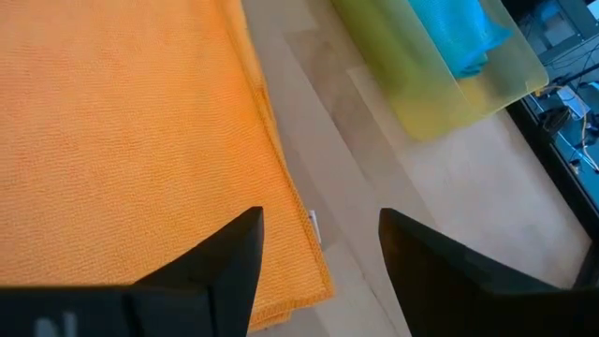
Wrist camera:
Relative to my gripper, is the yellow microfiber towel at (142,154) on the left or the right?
Left.
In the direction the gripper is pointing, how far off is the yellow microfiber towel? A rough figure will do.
0.08 meters.
